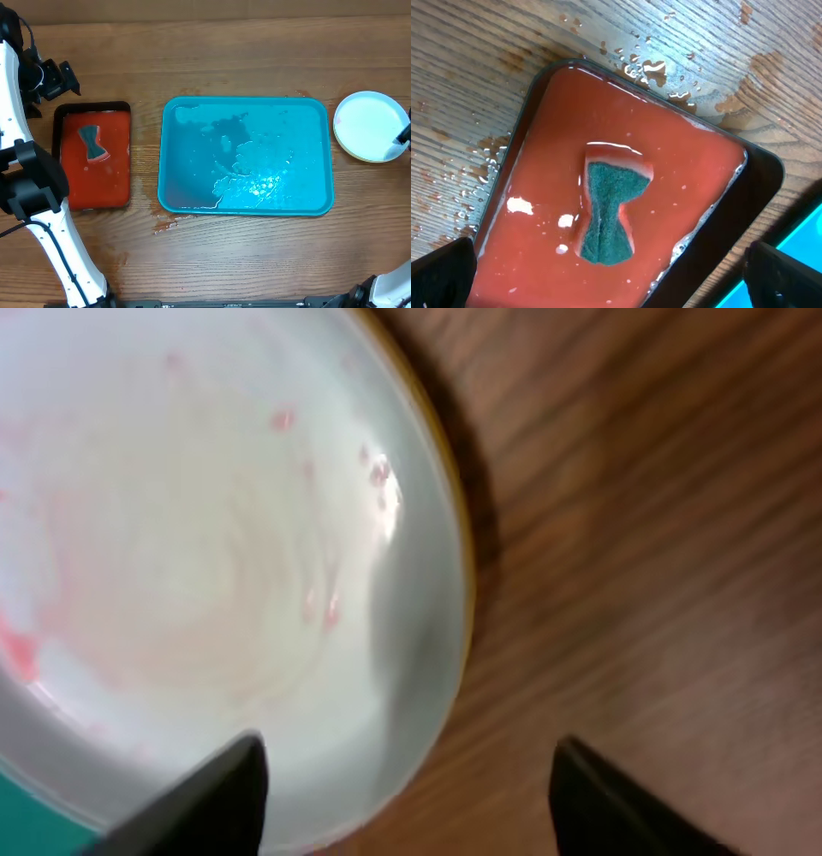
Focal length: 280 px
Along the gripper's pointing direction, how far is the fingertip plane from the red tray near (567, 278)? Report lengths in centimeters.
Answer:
about 11.5 centimeters
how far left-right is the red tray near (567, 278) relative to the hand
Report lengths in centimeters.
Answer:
left by 4.1 centimeters
